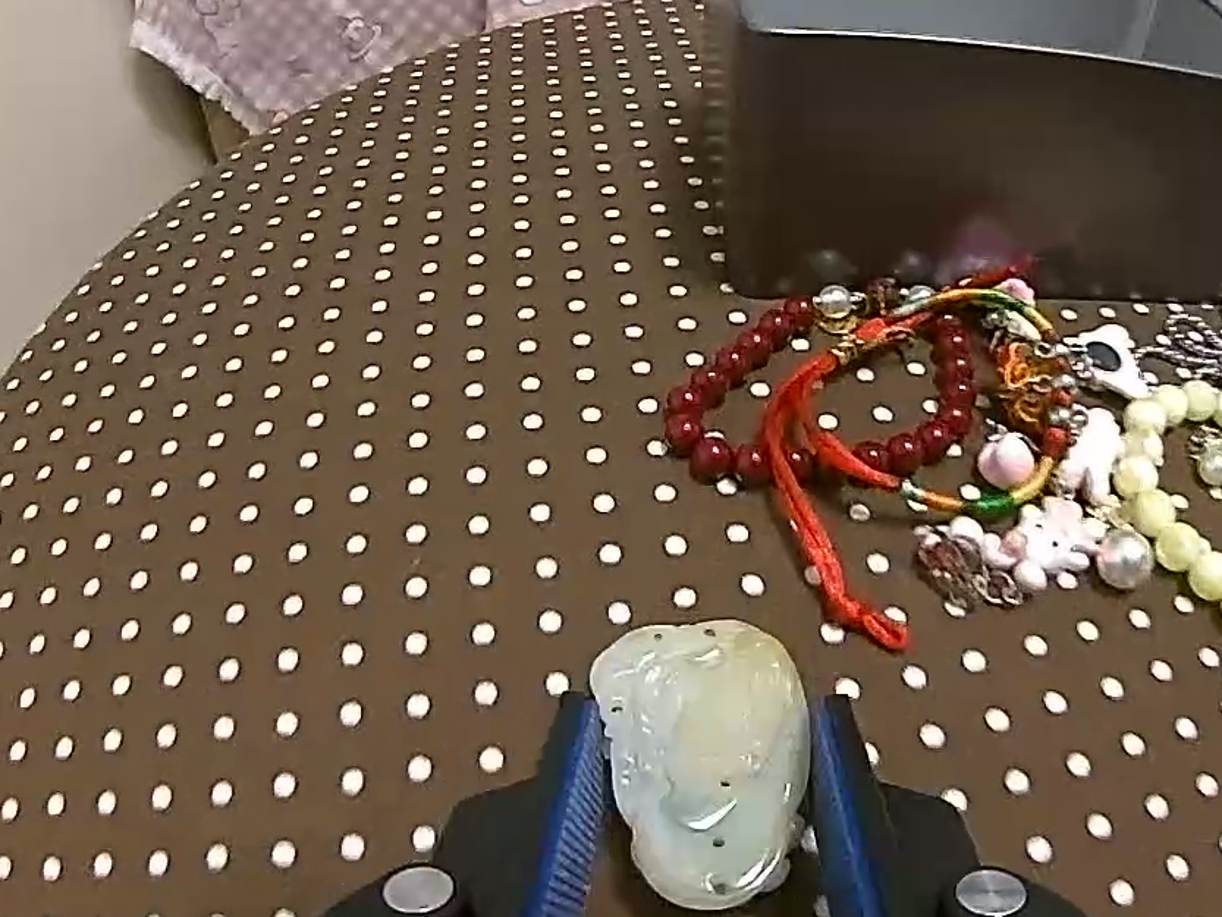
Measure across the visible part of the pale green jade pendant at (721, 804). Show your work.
Physical span: about 4.0 cm
Edges: (683, 623), (743, 905)
Span in the image = sqrt((743 - 683)^2 + (905 - 623)^2) = 288 px
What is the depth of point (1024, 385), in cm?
17.7
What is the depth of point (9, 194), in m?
0.603
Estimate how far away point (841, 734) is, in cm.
10.4
